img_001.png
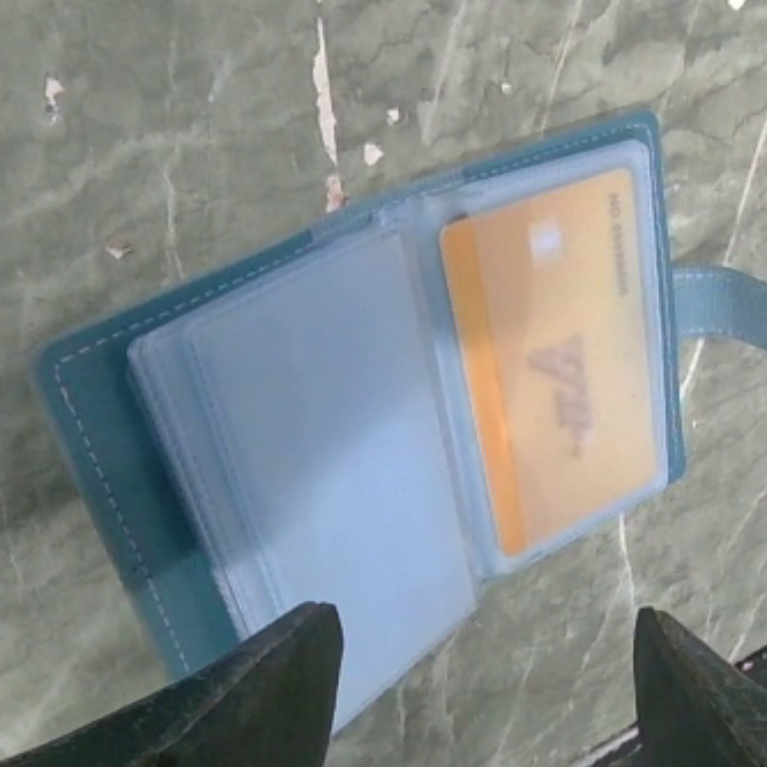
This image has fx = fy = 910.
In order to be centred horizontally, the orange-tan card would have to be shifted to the left.
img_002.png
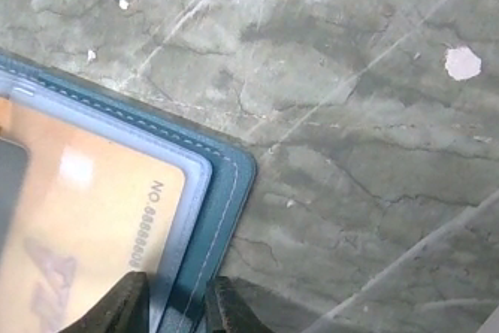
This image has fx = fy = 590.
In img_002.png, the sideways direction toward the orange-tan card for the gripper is left.
